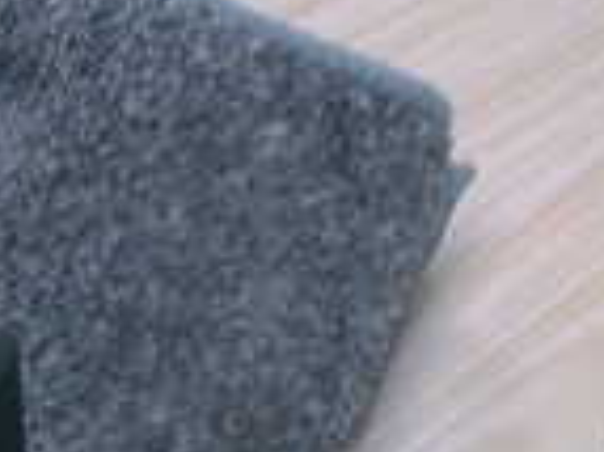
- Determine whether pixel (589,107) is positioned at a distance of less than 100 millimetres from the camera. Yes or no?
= no
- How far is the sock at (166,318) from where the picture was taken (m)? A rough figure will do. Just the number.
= 0.13
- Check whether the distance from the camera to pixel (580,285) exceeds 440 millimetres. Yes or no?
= no
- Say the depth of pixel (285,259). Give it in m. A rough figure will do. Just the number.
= 0.15
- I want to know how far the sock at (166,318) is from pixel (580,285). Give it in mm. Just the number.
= 104
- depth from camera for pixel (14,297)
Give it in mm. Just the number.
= 124
